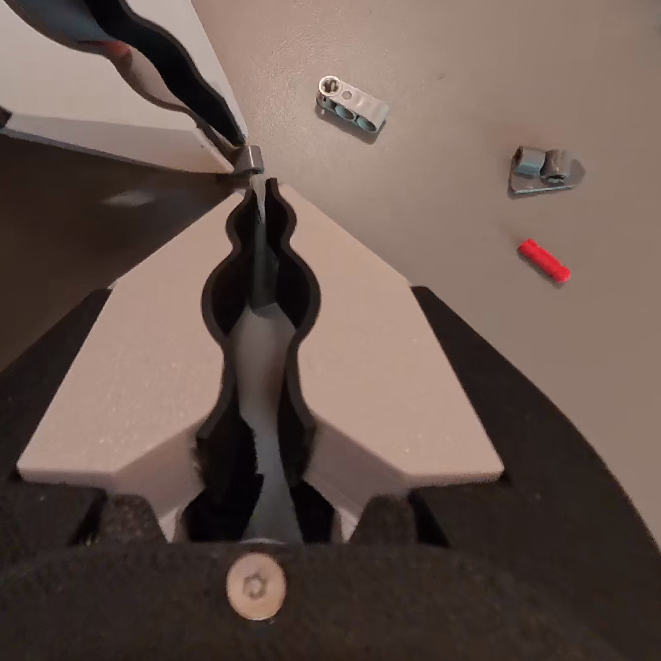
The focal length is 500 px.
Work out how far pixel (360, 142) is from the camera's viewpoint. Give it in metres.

0.157 m

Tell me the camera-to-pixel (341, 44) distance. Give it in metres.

0.158 m

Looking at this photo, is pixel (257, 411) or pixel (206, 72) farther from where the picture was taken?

Pixel (257, 411)

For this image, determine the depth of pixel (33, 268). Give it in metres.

0.144 m

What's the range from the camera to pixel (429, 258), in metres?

0.158 m

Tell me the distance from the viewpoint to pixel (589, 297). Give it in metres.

0.162 m

